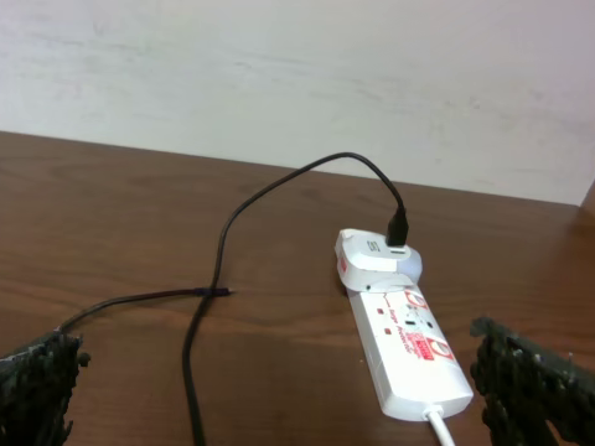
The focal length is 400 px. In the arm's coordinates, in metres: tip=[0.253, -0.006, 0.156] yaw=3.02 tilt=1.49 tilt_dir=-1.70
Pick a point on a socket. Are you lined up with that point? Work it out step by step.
Socket: pixel (402, 335)
Spot straight below the gripper: below the image
Offset right in the image ≈ 0.115 m
Offset up in the image ≈ 0.154 m
Image right, in the arm's axes = (cos(yaw), sin(yaw)) = (cos(3.02), sin(3.02)) = (-0.993, 0.121)
Image up, in the arm's axes = (-sin(yaw), cos(yaw)) = (-0.121, -0.993)
Move = offset right · image right + offset up · image up = 0.115 · (-0.993, 0.121) + 0.154 · (-0.121, -0.993) = (-0.133, -0.139) m
Target = tip + move = (0.253, -0.006) + (-0.133, -0.139) = (0.120, -0.145) m
Length of the move = √((-0.133)² + (-0.139)²) = 0.192 m
Lined up (within 0.02 m)? 0.192 ≥ 0.02, so no
